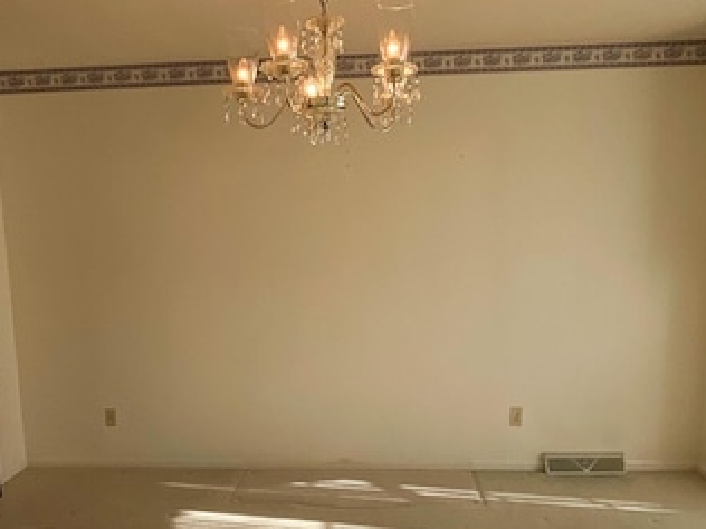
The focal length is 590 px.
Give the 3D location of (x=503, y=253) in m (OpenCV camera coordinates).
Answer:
(0.90, -0.05, 3.63)

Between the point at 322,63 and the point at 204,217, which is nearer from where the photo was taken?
the point at 322,63

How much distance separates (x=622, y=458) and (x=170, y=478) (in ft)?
9.28

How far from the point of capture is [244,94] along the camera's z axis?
184 cm

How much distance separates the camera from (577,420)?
3668 mm

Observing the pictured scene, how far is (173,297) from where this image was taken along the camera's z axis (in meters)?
3.70

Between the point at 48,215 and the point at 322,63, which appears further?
the point at 48,215

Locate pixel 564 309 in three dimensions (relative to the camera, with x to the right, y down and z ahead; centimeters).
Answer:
(128, 29, 364)

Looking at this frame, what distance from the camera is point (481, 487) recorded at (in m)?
3.43

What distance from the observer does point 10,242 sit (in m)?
3.71

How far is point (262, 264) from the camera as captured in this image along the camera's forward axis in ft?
12.0

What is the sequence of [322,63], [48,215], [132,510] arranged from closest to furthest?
[322,63], [132,510], [48,215]

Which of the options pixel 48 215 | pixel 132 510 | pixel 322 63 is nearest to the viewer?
pixel 322 63

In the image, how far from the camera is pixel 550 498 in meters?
3.30

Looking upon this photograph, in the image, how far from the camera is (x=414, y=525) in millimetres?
2974

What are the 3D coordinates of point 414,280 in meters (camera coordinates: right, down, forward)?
(0.37, 0.11, 3.65)

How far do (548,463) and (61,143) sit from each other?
12.0 feet

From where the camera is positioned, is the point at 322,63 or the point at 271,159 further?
the point at 271,159

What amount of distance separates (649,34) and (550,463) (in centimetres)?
253

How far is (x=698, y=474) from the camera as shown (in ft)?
11.8

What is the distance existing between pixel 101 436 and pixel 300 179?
2157 mm

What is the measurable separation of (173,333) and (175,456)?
83 centimetres

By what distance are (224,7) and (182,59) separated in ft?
2.93
